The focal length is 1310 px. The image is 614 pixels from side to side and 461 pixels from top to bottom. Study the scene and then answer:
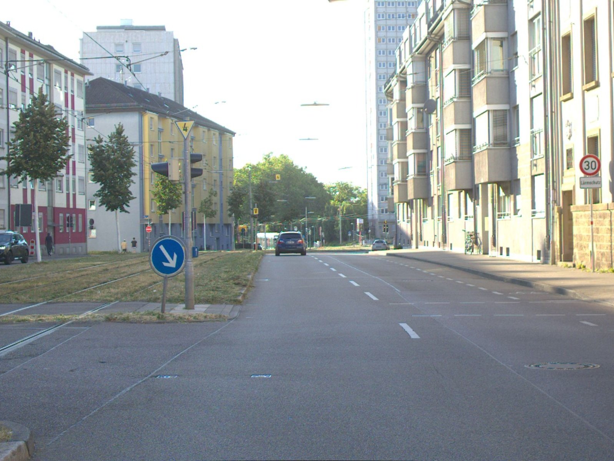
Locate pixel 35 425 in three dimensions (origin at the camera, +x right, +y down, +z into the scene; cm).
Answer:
(-202, 144, 979)

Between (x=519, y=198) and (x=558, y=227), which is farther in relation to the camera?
(x=519, y=198)

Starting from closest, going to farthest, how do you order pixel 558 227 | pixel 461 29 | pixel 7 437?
pixel 7 437, pixel 558 227, pixel 461 29

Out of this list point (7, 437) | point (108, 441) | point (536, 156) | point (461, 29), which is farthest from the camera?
point (461, 29)

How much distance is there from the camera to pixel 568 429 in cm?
976

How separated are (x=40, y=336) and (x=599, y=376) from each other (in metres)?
7.99

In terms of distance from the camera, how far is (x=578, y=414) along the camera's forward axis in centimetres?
1062

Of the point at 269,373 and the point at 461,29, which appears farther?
the point at 461,29

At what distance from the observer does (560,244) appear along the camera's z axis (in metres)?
42.9

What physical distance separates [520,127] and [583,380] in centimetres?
3845

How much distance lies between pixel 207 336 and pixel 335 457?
31.3ft

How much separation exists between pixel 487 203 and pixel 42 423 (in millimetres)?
50588

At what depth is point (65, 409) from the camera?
10562 mm

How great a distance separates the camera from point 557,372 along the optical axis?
13.3 meters

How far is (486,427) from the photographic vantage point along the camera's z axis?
32.1 feet

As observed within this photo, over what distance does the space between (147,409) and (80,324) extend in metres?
9.51

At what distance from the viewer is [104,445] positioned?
8.96 metres

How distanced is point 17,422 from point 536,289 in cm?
2327

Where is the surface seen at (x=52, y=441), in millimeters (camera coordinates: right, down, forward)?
(-1758, 1449, 9099)

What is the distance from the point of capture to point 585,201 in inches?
1570

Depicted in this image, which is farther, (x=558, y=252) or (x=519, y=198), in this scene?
(x=519, y=198)

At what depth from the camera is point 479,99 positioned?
6001 centimetres

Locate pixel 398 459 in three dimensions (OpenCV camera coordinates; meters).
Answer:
(0.59, 1.47, 8.53)
